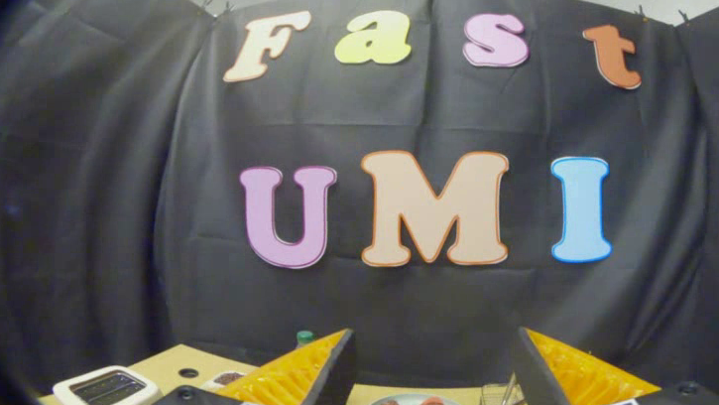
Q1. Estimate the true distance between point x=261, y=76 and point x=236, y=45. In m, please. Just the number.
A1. 0.248

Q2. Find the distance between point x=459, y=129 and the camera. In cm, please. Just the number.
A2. 73.2

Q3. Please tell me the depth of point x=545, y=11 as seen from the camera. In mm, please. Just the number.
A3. 686

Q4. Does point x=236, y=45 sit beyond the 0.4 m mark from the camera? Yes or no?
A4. Yes

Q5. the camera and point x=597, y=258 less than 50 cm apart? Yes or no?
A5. No

